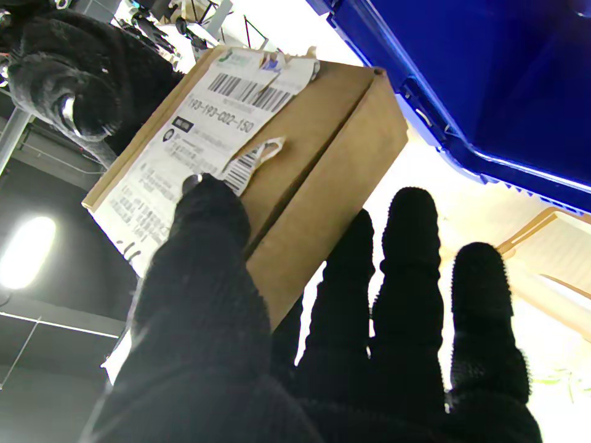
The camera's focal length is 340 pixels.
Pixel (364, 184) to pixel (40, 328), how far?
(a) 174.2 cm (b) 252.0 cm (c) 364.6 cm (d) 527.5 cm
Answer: (c) 364.6 cm
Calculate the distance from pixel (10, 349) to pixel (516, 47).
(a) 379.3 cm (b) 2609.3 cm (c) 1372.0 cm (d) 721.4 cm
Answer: (a) 379.3 cm
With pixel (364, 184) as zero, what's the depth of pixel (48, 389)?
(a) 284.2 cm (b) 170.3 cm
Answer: (a) 284.2 cm
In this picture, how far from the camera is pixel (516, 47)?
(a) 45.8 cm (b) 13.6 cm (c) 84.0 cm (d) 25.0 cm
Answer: (d) 25.0 cm
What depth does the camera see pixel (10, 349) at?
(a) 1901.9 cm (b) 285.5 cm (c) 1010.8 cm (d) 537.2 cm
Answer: (b) 285.5 cm
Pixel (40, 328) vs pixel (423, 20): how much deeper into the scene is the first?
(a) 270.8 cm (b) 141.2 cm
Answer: (a) 270.8 cm
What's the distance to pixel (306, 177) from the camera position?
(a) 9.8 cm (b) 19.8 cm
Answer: (a) 9.8 cm
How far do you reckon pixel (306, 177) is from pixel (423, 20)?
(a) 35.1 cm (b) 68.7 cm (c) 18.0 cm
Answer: (c) 18.0 cm
